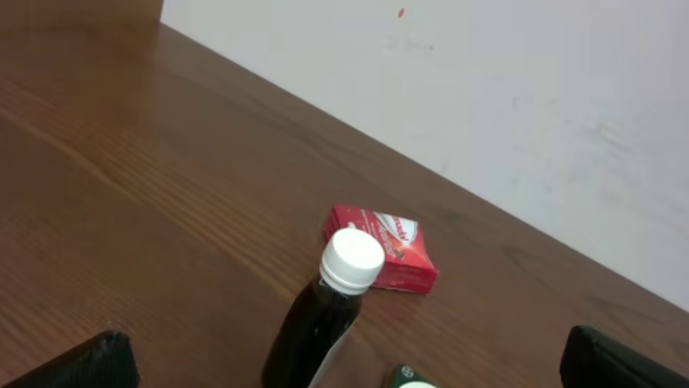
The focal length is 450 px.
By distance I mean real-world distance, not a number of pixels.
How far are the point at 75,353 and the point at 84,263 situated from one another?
0.815 ft

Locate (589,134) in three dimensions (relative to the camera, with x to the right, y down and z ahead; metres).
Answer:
(0.296, -0.072, 0.547)

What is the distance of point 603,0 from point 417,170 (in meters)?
0.288

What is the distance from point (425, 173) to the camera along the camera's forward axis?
624mm

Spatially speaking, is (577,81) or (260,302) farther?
(577,81)

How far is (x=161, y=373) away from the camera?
0.831 feet

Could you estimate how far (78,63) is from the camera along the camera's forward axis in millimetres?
510

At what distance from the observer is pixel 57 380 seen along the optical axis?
0.071 metres

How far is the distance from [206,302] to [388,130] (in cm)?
40.6

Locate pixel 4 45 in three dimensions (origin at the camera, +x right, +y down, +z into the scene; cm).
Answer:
(-36.9, -16.1, 47.9)

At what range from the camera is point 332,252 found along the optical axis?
0.724 feet

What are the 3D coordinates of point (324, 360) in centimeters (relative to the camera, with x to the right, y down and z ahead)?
(-1.1, 9.3, 25.2)

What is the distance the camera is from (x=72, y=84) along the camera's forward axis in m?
0.468

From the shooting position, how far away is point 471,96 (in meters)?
0.584

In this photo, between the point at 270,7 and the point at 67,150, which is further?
the point at 270,7

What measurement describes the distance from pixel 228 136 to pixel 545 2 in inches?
15.39

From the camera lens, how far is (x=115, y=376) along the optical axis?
8.8 cm

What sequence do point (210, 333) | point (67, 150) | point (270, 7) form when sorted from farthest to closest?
1. point (270, 7)
2. point (67, 150)
3. point (210, 333)

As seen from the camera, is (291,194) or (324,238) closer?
(324,238)

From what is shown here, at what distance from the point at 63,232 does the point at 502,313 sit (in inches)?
14.69

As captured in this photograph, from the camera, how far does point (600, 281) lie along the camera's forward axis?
55.6 cm

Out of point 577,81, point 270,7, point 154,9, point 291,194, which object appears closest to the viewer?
point 291,194

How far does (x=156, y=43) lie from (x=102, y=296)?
475 mm
